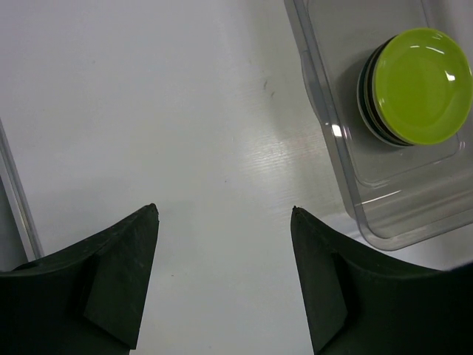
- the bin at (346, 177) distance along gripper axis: 7.6 in
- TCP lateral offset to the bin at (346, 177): Right 6.6 in
